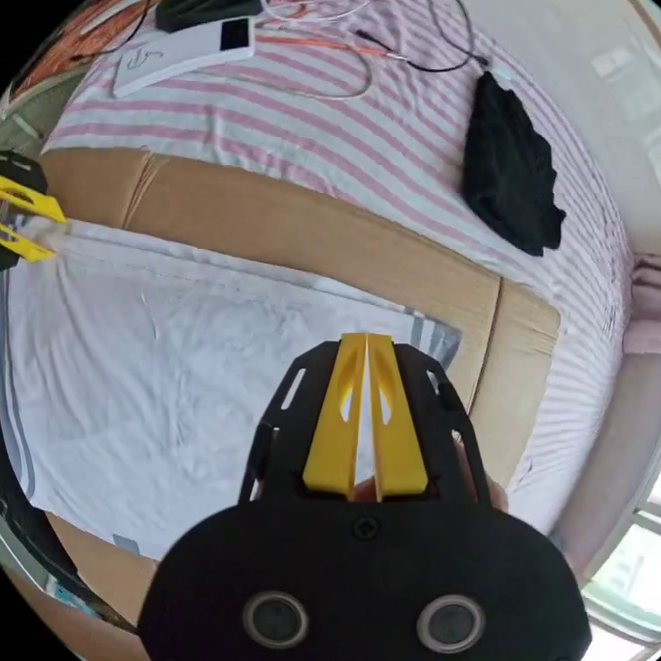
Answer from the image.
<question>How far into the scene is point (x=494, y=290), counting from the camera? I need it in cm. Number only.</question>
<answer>34.2</answer>
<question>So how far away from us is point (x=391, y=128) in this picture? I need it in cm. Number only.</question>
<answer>26.0</answer>
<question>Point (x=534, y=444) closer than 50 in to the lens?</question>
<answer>Yes</answer>
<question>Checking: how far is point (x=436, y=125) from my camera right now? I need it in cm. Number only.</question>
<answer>27.4</answer>
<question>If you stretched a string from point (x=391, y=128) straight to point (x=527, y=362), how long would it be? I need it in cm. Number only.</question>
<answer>48.9</answer>
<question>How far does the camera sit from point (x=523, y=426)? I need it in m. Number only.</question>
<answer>0.421</answer>
